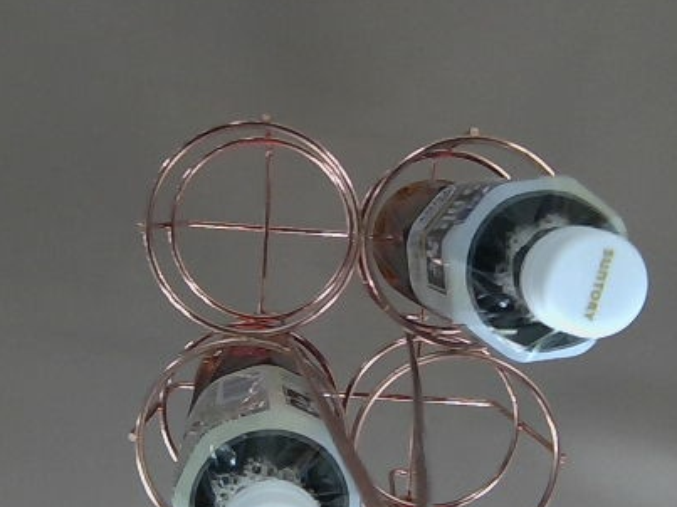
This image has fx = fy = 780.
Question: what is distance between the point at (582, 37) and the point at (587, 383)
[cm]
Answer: 23.8 centimeters

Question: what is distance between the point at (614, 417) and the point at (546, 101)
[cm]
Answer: 22.5 centimeters

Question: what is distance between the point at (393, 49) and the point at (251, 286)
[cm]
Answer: 18.7 centimeters

